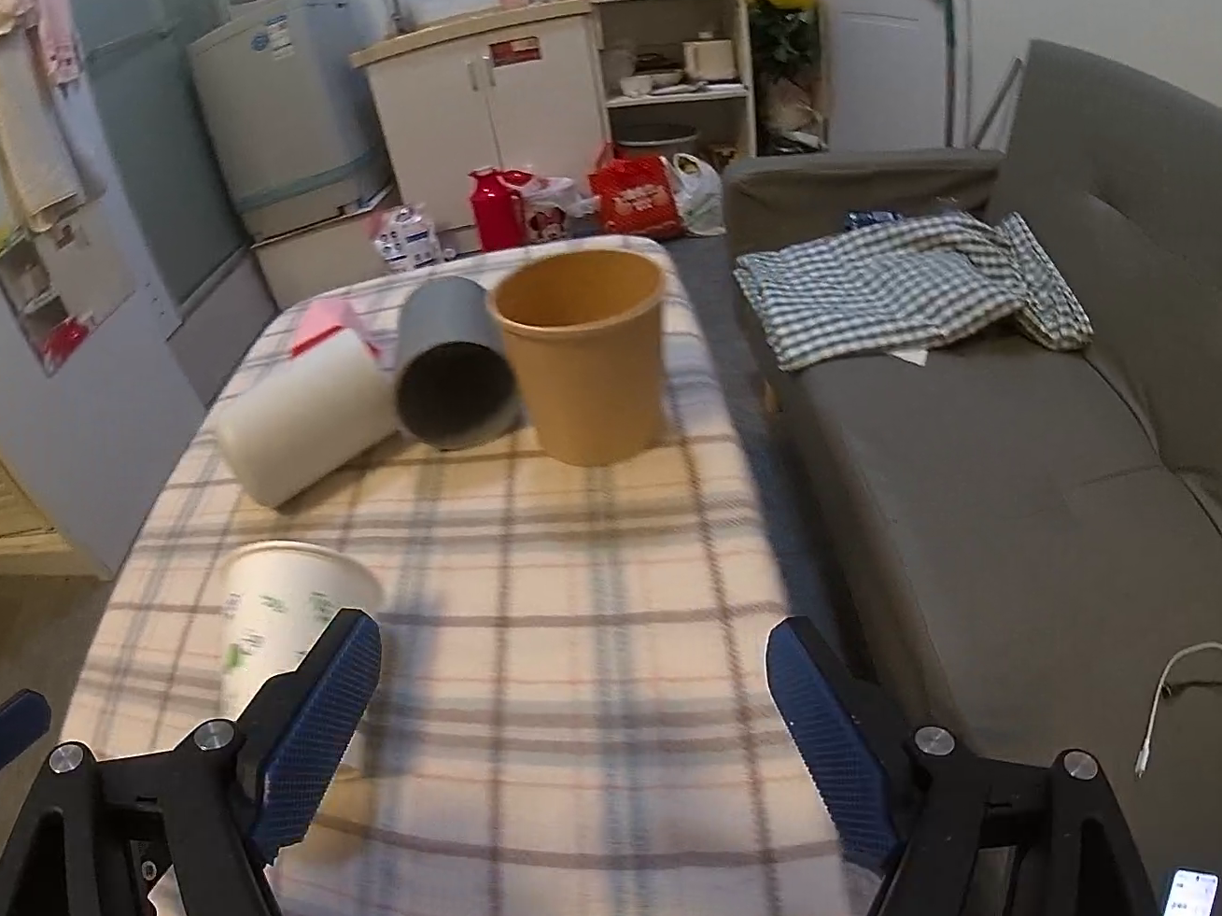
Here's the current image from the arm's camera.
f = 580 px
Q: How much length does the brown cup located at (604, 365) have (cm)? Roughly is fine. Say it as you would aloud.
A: twelve centimetres
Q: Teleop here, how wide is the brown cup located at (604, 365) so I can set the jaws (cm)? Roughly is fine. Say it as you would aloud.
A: seven centimetres
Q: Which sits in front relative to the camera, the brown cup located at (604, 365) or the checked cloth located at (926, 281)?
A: the brown cup
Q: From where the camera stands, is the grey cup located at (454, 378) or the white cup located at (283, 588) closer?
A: the white cup
